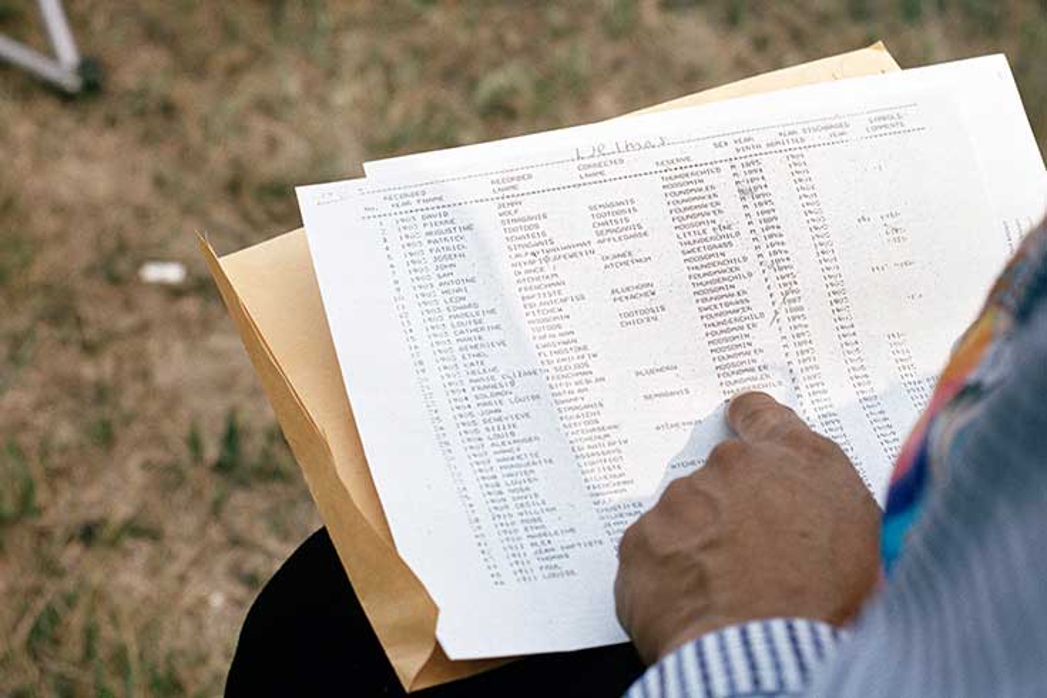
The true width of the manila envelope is 8.4 in.
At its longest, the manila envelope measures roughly 11.8 in.
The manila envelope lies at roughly 32.6 in from the camera.
